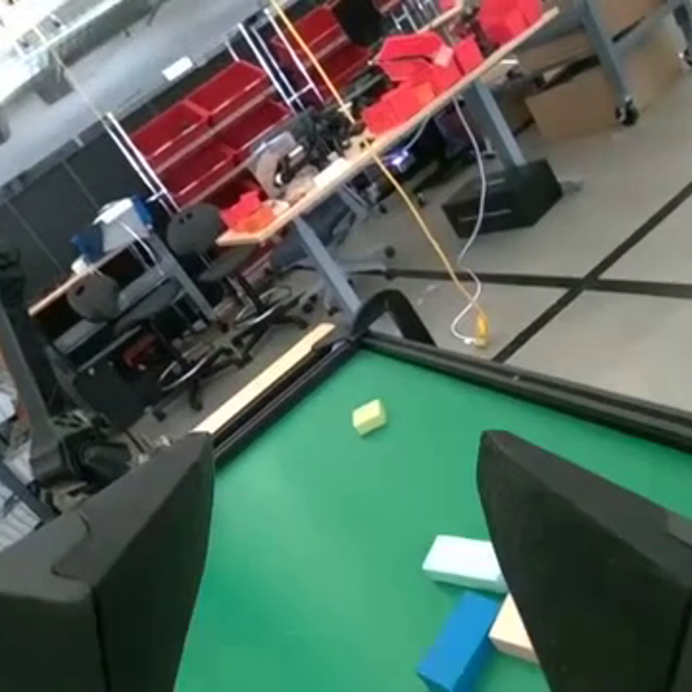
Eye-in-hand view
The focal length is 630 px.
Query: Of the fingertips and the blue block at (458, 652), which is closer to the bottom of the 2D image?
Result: the blue block at (458, 652)
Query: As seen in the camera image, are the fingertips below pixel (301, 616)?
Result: no
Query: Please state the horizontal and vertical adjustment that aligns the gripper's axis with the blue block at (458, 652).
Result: 9.0 centimeters right, then 23.4 centimeters down
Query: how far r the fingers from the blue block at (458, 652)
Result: 30.8 centimeters
